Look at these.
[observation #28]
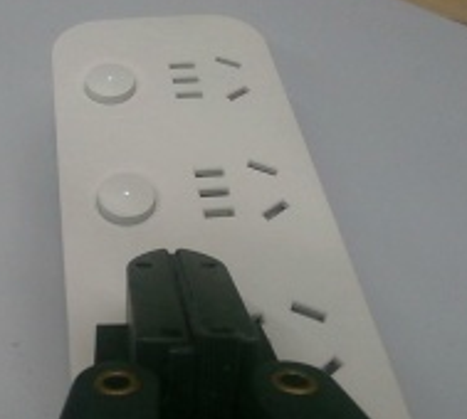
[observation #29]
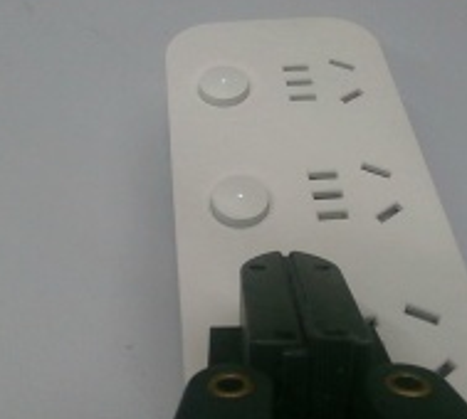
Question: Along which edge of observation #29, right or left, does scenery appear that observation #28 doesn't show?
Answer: Left.

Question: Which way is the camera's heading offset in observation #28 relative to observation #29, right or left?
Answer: Right.

